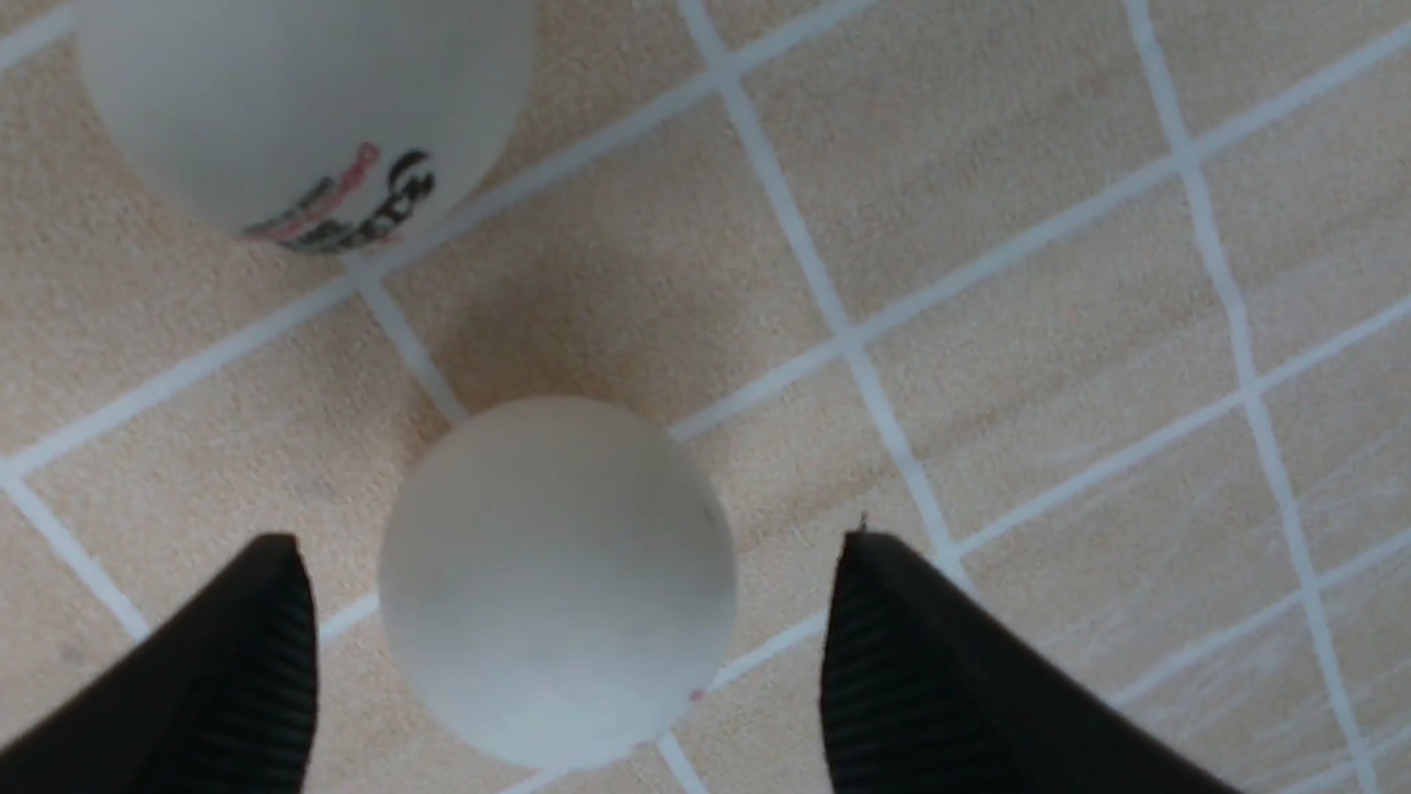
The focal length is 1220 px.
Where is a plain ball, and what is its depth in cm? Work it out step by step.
Location: (558, 579)
Endpoints: (379, 583), (737, 583)
Size in the image = 737 - 379 = 358 px
Actual size ≈ 3.8 cm
Depth = focal length · actual size / size in the image = 1220 · 3.8 / 358 = 12.9 cm
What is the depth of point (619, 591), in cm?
12.0
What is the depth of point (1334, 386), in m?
0.174
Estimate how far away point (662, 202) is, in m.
0.145
